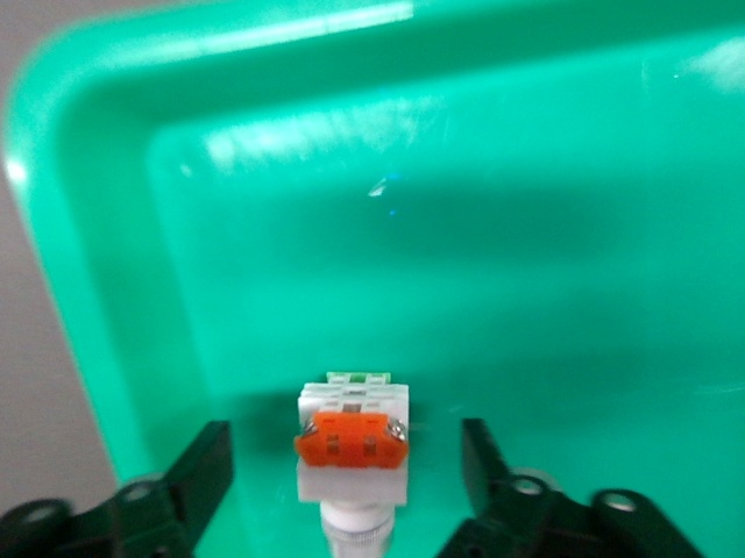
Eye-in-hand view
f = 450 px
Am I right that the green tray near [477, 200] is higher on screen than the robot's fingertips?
yes
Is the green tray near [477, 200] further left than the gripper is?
no
